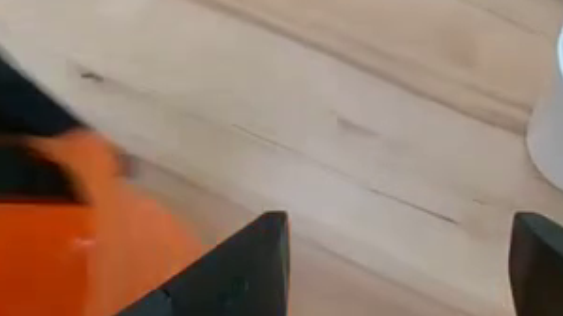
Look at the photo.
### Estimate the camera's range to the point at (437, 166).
25.0 cm

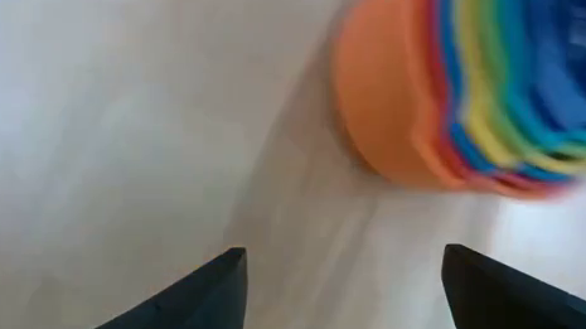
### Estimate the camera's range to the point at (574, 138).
10.6 cm

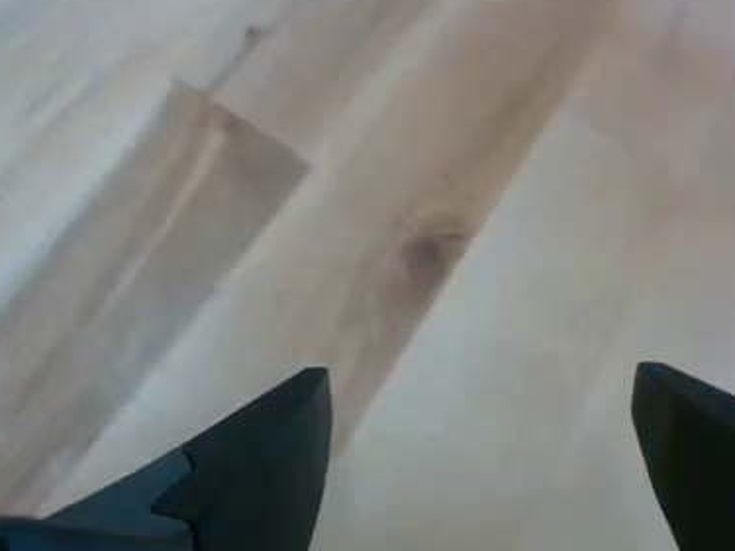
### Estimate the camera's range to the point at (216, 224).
15.5 cm

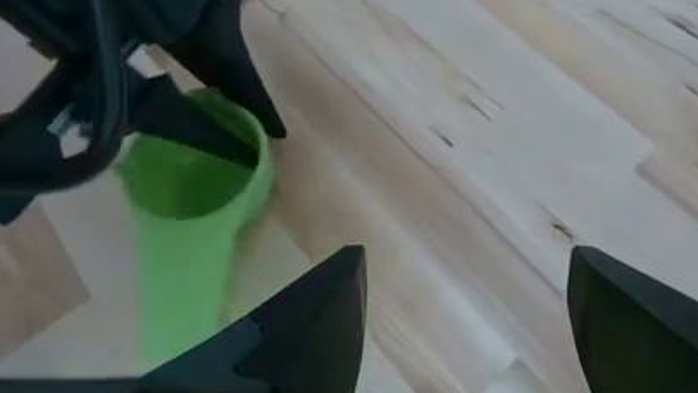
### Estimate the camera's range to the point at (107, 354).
26.5 cm

